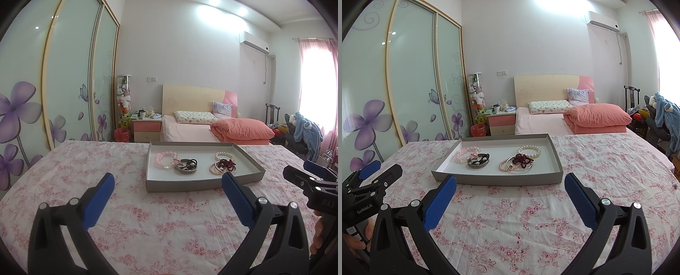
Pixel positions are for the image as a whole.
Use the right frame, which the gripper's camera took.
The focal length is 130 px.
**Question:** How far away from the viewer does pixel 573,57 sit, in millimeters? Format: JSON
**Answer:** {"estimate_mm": 1844}

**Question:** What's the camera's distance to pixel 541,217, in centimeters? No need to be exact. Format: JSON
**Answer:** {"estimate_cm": 19}

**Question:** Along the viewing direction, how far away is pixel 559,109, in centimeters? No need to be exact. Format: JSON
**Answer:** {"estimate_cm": 176}

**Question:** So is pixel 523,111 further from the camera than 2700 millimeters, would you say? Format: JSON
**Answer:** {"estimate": false}

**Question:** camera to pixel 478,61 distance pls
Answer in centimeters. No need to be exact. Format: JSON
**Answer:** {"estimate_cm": 203}

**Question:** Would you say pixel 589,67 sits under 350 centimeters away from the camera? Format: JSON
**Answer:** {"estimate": true}

